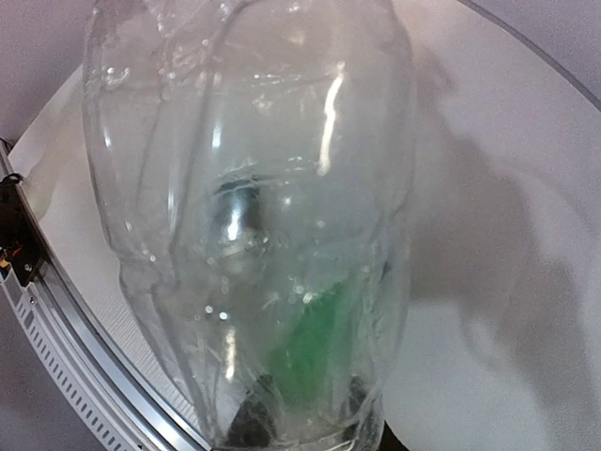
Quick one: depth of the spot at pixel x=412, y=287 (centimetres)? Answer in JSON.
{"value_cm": 30.6}

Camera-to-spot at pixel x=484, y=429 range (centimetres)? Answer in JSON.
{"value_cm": 26.2}

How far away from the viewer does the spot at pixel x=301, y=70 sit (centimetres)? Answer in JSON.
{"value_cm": 30.8}

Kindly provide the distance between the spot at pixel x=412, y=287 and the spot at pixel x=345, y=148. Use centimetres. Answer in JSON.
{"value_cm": 15.3}

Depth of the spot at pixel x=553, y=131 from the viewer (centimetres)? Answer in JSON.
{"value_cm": 33.2}

